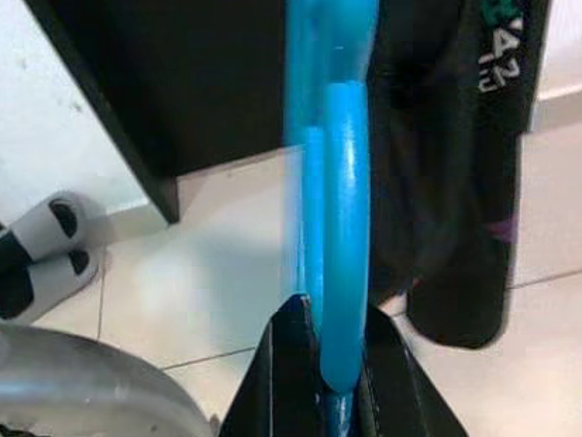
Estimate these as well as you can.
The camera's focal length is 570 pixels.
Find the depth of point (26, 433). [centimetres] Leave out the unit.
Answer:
41.6
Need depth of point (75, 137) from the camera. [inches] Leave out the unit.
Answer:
41.3
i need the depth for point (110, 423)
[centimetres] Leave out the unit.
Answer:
46.3
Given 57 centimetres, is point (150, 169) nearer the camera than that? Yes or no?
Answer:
no
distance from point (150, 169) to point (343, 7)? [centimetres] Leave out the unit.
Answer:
112.5
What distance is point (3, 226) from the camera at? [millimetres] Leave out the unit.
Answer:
1198
